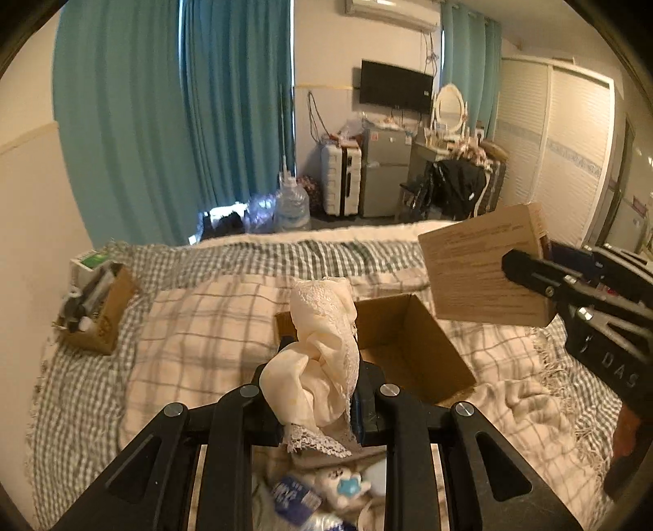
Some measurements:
Give a pixel on a small cardboard box, and its distance along the optical axis in m. (x=101, y=315), 0.381 meters
Is a small white toy in the frame? True or false? true
From this vantage point, how far off is the large open cardboard box? Answer in m. 0.372
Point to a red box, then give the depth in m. not visible
